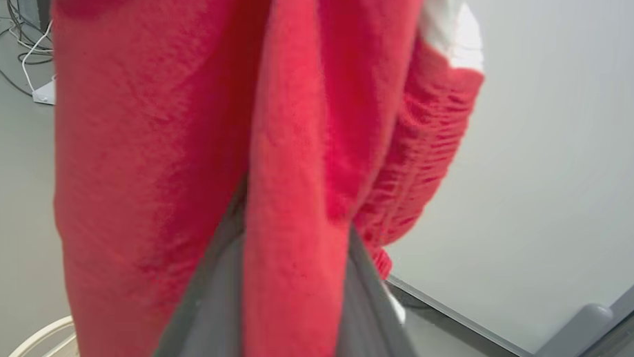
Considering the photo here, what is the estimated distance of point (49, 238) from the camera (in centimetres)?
63.9

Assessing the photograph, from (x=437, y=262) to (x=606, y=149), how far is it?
317 mm

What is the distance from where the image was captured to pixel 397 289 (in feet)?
2.507

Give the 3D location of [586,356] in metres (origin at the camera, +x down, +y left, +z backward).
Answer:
(0.305, -0.460, -0.615)

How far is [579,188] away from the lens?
50.7cm

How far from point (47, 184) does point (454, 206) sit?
88.4 cm

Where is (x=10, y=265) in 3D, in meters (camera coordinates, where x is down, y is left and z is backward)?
(0.163, 0.564, -0.574)

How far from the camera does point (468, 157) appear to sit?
1.815 feet

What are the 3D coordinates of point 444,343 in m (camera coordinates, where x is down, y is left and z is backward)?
(0.332, -0.256, -0.724)

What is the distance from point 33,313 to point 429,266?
70.0cm

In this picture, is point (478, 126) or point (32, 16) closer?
point (478, 126)

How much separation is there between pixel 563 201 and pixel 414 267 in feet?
0.905

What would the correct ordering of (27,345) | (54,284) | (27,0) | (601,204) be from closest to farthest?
(27,345)
(601,204)
(54,284)
(27,0)

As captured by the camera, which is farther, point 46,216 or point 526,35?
point 46,216

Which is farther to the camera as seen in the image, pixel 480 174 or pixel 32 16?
pixel 32 16

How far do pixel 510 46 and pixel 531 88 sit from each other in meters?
0.065

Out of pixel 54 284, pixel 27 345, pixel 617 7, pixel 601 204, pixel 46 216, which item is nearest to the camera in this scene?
pixel 27 345

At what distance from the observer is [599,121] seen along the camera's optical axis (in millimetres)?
461

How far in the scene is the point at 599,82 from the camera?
44.2 cm

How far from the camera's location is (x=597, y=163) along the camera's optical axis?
1.586 ft

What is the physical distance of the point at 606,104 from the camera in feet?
1.474

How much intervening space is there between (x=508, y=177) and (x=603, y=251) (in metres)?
0.172

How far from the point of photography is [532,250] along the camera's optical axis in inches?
22.62
